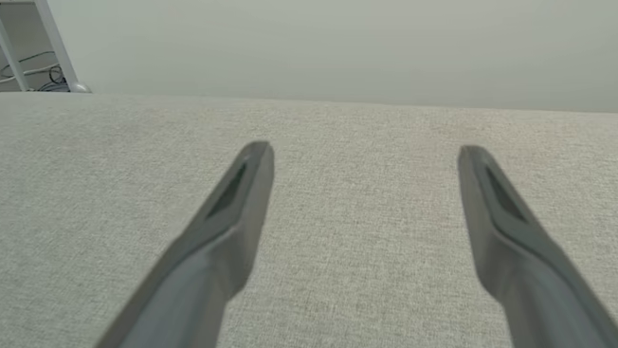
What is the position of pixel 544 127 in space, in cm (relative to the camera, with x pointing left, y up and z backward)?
(-20.4, 3.9, -38.6)

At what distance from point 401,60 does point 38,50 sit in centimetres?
171.5

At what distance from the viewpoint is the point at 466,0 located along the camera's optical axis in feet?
1.865

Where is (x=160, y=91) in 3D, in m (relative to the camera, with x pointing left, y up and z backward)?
(0.260, 0.146, -0.827)

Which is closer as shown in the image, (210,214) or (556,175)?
(210,214)

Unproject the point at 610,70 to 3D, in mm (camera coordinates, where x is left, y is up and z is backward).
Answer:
(-398, 134, -568)

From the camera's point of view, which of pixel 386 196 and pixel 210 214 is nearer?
pixel 210 214

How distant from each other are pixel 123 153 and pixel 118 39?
0.463 metres

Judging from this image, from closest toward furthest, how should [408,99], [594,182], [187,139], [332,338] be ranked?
[332,338] < [594,182] < [187,139] < [408,99]

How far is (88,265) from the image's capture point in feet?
1.004

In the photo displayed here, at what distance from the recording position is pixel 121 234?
0.324m

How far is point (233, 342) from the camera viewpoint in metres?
0.251

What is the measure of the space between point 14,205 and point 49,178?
0.033m

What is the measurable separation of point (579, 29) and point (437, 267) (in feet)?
1.494

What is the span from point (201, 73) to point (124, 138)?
0.366 m

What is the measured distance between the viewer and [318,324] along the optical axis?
25.1cm

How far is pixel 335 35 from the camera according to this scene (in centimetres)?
65.7

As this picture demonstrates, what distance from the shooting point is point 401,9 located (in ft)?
1.979

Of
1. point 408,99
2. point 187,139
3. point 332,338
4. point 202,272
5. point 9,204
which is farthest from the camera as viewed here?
point 408,99

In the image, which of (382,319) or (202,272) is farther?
(382,319)

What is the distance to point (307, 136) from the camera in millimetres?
405

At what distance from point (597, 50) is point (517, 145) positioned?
31.4 cm

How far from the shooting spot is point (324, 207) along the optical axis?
0.321 m
